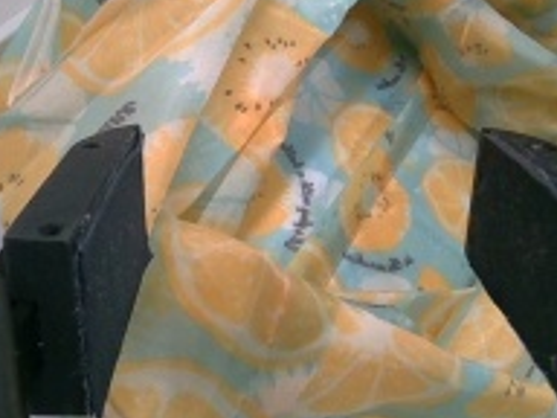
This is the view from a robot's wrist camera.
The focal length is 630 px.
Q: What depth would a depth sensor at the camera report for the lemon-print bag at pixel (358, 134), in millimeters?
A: The depth is 273 millimeters.
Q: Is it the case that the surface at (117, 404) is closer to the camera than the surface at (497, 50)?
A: Yep.
